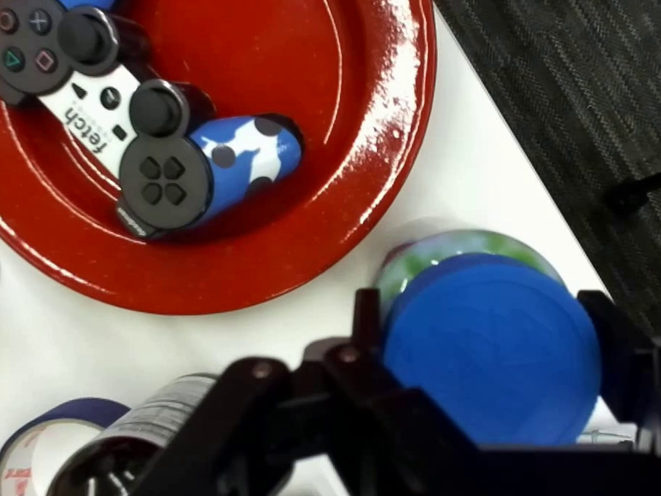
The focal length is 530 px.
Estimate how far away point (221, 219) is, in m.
0.288
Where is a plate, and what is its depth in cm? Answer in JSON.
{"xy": [323, 60], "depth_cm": 27.9}
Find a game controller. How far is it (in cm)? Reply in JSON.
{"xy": [187, 161], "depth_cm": 24.2}
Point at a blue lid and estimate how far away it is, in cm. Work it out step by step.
Position in the image: (491, 336)
Edge pixels: (414, 279), (587, 419)
Apparent size = sqrt((587 - 414)^2 + (419 - 279)^2) = 223 px
True size: about 5.8 cm
Distance from the camera = focal length * true size / apparent size = 530 * 5.8 / 223 = 13.8 cm
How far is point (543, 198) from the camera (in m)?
0.292
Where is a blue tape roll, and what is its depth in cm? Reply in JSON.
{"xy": [96, 413], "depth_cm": 29.4}
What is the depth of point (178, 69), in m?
0.285
